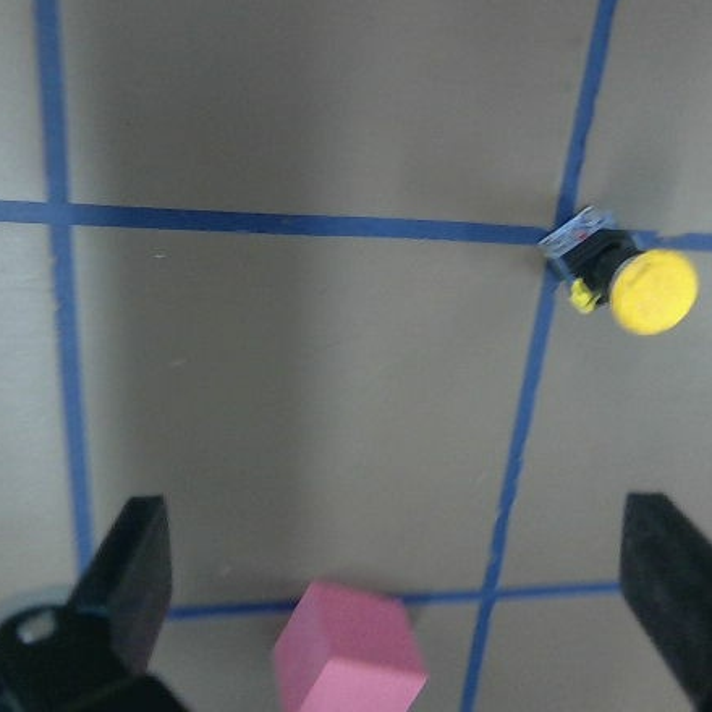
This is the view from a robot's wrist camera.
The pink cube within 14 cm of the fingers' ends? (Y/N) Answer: N
